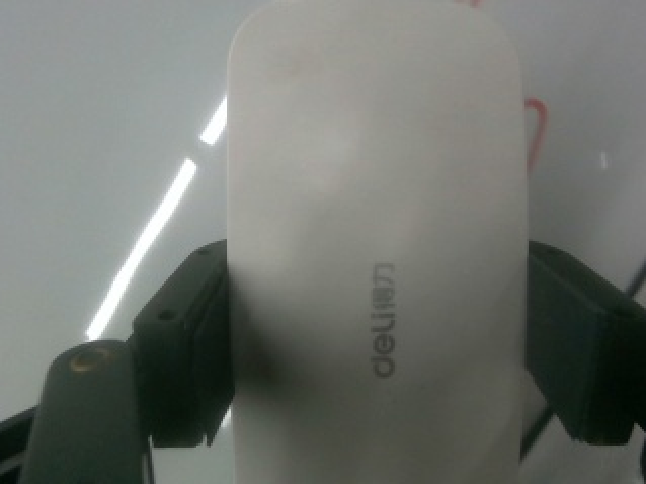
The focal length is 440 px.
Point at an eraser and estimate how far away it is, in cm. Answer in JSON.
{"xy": [375, 252], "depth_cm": 8.5}
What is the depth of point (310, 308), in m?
0.086
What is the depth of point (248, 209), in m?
0.086
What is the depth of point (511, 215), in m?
0.087
